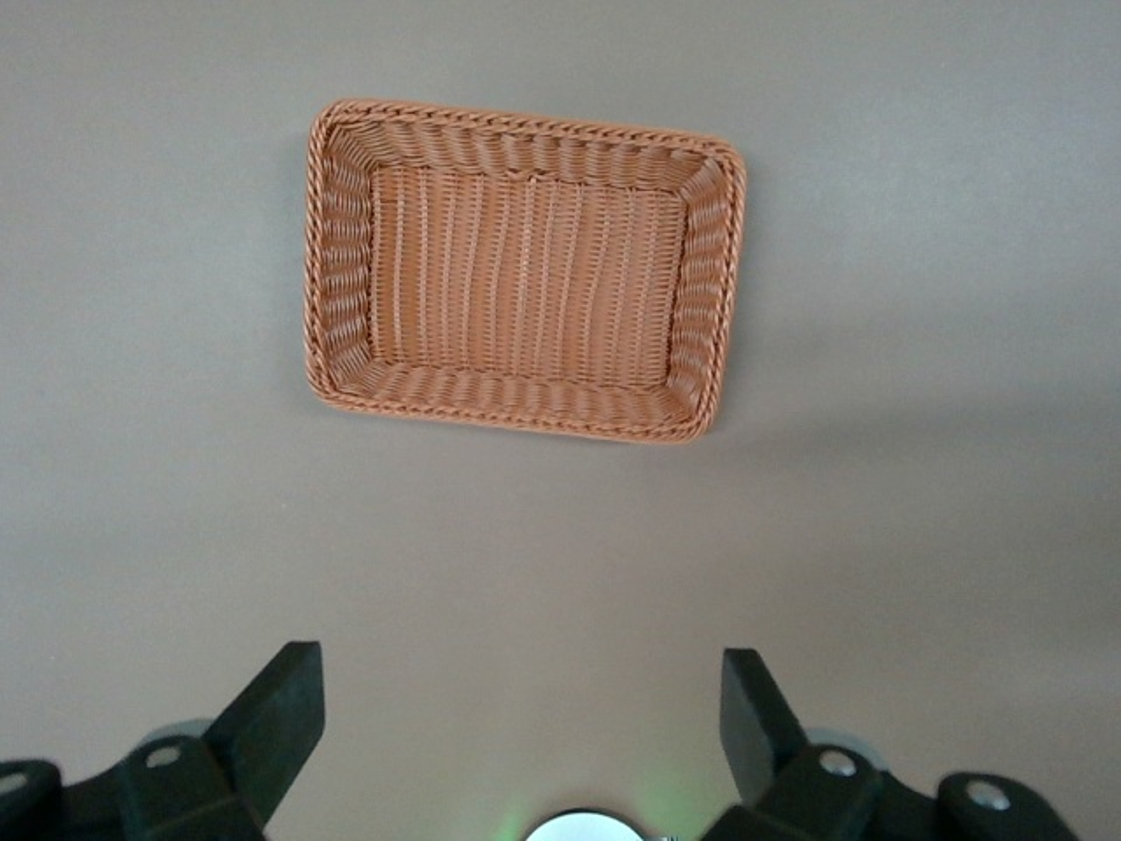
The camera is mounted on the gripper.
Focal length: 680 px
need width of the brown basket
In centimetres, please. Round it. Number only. 24
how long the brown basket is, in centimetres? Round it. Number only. 34
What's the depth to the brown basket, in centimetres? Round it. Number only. 60
